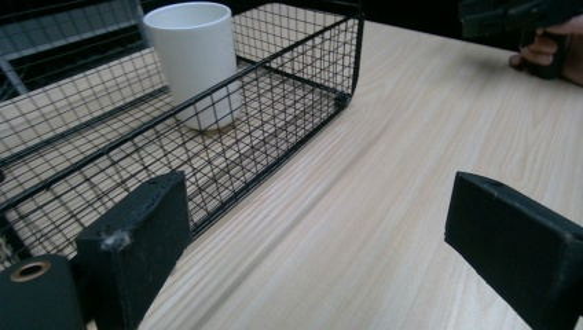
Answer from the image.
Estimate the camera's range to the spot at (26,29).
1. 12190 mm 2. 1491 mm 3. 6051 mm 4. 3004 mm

2.

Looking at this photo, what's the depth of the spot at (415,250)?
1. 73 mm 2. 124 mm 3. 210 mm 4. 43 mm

3.

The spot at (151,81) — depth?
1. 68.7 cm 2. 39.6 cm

2.

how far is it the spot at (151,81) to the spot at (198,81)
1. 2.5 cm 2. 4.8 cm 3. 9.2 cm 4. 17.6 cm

4.

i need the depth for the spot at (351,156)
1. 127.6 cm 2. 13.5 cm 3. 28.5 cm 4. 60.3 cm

3.

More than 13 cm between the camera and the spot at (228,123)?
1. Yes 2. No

1.

